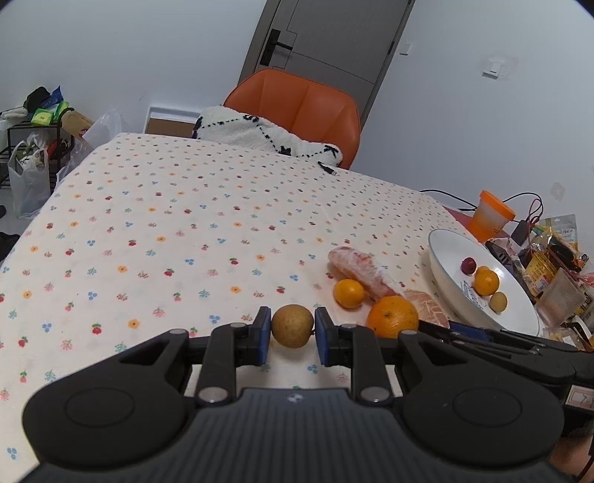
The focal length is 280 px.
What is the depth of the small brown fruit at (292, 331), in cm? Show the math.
Physical size: about 2.4 cm
Edge pixels: (292, 304), (292, 348)
Size in the image = 348 - 304 = 44 px
Depth = focal length * physical size / size in the image = 280 * 2.4 / 44 = 15.3 cm
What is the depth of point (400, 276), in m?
0.294
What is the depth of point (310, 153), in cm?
82.5
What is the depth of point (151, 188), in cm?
27.0
